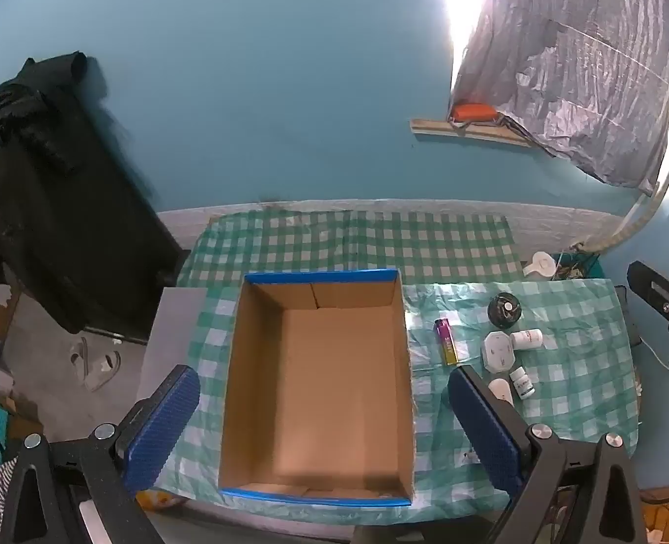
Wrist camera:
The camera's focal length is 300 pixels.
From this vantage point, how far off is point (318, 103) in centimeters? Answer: ~71.9 centimeters.
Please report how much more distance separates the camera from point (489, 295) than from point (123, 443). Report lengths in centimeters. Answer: ~43.0 centimeters.
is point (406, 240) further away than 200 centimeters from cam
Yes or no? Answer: No.
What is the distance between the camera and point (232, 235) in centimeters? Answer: ~105.8 centimeters.
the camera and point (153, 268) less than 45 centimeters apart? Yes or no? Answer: No.
